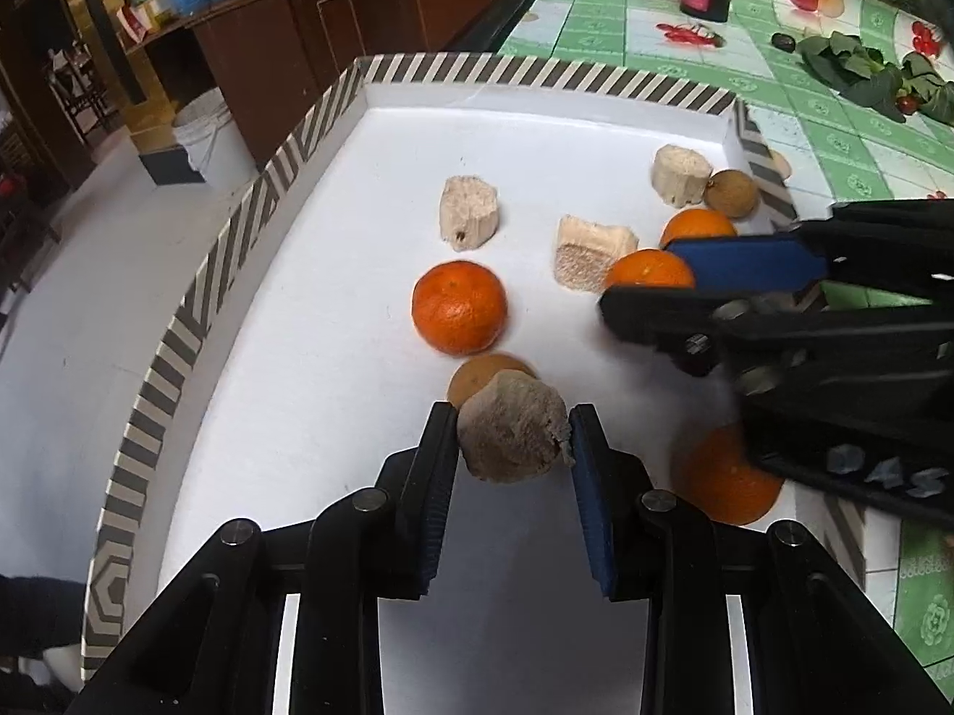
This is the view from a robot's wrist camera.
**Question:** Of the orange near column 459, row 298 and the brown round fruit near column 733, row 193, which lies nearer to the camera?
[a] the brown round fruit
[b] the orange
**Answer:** b

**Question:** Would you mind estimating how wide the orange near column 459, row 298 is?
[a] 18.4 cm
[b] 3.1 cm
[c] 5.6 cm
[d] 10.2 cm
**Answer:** b

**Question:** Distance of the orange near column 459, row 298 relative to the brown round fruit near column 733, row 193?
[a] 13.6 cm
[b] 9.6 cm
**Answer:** a

